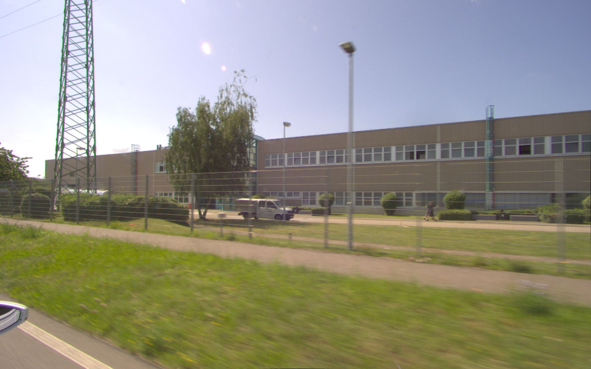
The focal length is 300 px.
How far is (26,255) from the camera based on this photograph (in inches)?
272

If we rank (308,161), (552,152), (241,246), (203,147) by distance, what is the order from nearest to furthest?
(241,246) < (203,147) < (552,152) < (308,161)

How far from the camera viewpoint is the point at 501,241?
1293 centimetres

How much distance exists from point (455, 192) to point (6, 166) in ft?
131

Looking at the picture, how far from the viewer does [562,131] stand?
2987 cm

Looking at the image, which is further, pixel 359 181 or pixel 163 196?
pixel 359 181

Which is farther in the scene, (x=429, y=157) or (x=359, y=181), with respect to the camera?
(x=359, y=181)

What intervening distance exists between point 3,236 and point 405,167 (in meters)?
35.2

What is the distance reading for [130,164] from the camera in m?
58.9

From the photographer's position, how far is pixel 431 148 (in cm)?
3515

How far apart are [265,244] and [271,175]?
3618 cm

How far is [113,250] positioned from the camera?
7.04 m

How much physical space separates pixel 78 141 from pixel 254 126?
833 inches

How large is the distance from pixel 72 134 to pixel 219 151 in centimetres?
1849

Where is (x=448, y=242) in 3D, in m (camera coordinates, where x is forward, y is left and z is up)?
(12.92, -6.55, -2.17)

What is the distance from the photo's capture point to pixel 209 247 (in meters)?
8.12

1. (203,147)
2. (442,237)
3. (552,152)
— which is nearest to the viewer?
(442,237)

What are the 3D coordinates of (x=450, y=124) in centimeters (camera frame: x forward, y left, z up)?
(3429, -1751, 720)

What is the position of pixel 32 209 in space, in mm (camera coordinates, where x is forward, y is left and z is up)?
(16605, 14481, -1048)

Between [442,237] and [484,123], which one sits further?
[484,123]

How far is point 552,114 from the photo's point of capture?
3022cm

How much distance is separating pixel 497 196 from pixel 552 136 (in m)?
7.39

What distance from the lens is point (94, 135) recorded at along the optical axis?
103ft
